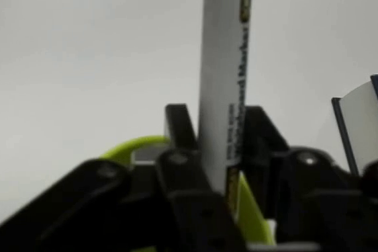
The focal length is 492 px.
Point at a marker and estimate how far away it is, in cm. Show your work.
Location: (225, 38)
Edges: (200, 70), (246, 72)
Apparent size = √((246 − 200)² + (72 − 70)²) = 46 px
Actual size ≈ 1.4 cm
Depth = focal length × actual size / apparent size = 492 × 1.4 / 46 = 15.0 cm
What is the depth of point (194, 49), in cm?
35.9
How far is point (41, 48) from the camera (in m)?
0.318
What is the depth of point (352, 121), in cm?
35.8
